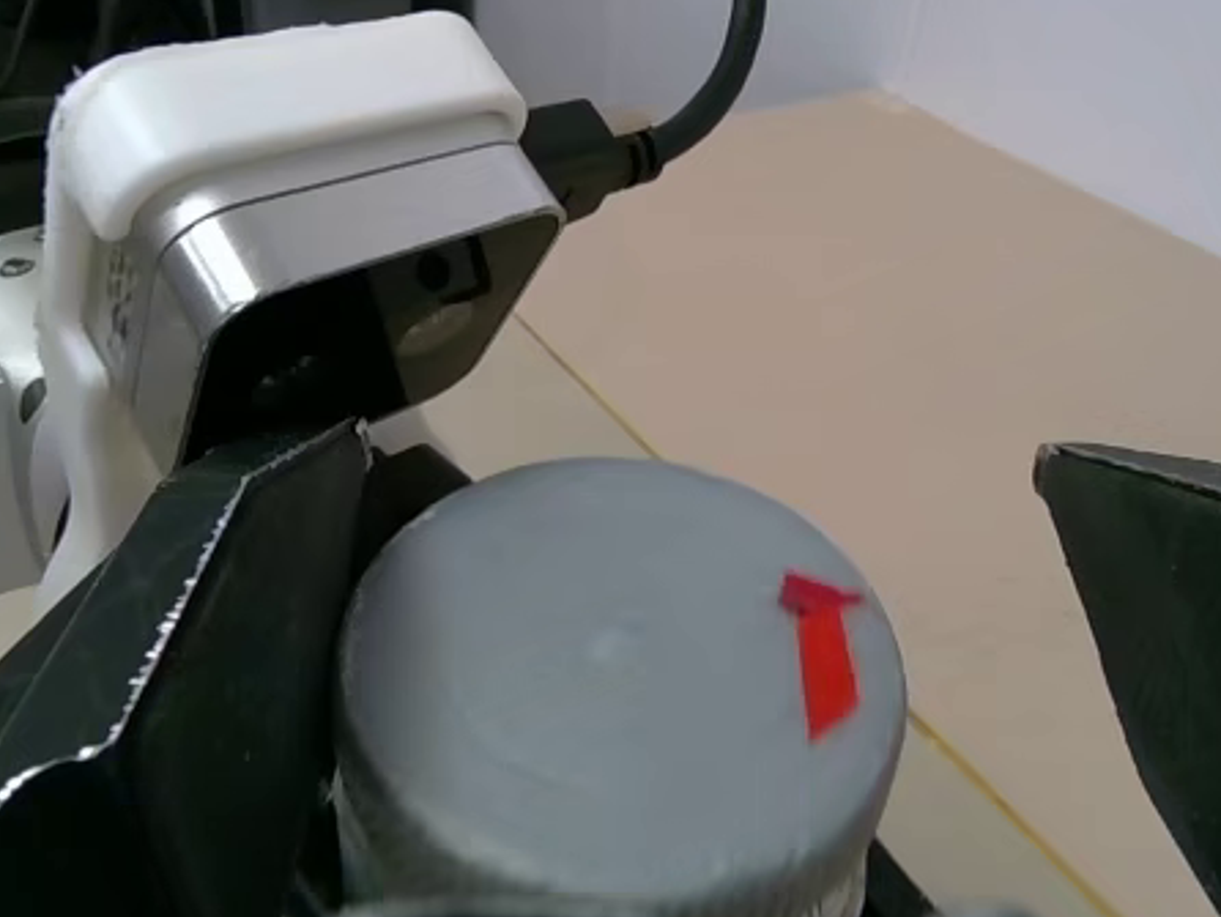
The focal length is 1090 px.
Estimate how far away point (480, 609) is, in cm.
8.7
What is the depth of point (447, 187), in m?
0.104
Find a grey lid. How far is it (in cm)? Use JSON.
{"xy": [570, 710], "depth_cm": 7.9}
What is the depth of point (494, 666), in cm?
8.2
